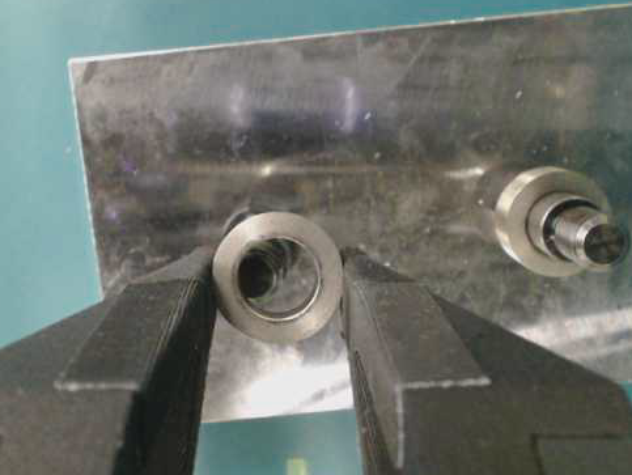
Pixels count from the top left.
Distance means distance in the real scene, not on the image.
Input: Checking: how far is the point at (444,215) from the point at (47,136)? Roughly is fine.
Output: 11 cm
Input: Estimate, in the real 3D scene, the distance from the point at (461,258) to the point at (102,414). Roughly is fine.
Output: 15 cm
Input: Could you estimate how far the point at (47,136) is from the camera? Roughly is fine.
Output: 23 cm
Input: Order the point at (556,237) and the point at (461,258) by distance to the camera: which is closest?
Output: the point at (556,237)
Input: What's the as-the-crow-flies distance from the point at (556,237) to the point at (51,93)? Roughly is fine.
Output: 14 cm
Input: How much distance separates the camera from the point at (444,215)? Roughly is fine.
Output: 22 cm
